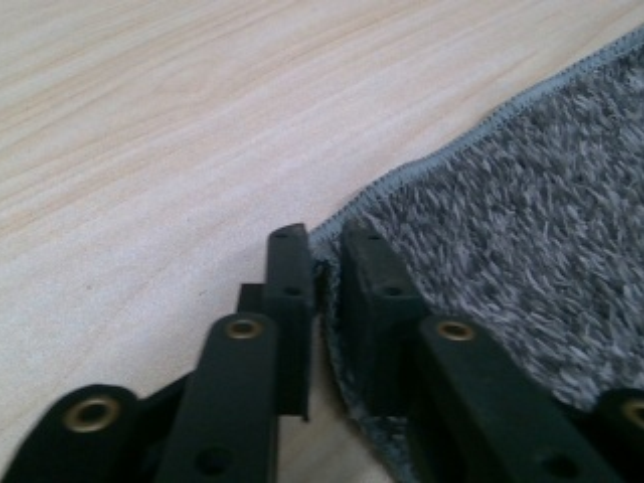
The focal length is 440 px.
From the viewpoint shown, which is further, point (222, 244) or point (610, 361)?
point (222, 244)

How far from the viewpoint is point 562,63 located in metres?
0.16

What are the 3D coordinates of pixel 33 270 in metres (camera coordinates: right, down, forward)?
(-0.076, 0.008, 0.108)

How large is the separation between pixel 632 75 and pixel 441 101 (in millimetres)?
60

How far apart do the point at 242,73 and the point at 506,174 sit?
0.09 meters

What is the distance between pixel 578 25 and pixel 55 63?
182mm

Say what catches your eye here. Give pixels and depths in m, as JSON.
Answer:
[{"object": "cloth", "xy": [564, 232], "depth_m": 0.109}]

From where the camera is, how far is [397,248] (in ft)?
0.34

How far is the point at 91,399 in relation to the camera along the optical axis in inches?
2.41

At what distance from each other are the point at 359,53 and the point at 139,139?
0.08 meters

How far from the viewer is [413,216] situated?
106 millimetres

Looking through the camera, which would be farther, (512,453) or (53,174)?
(53,174)

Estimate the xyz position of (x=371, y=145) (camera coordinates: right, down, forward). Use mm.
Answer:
(15, -29, 135)

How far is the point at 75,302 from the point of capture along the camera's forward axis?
0.11 metres

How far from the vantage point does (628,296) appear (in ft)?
0.34

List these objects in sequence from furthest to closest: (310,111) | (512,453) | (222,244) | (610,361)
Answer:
(310,111) → (222,244) → (610,361) → (512,453)

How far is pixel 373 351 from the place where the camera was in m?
0.08

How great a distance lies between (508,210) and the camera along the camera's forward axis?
0.11 metres
